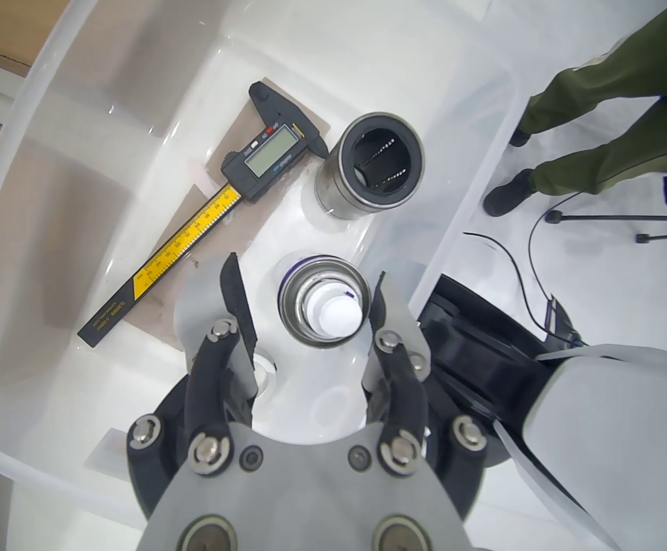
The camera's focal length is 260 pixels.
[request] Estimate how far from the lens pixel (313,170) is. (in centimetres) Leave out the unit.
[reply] 20.2
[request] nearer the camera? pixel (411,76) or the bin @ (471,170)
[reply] bin @ (471,170)
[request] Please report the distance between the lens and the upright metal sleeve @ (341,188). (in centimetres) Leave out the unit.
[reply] 14.7
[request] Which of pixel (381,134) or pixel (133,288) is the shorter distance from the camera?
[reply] pixel (381,134)
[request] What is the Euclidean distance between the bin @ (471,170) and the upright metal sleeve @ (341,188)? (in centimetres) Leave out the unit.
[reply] 6.8
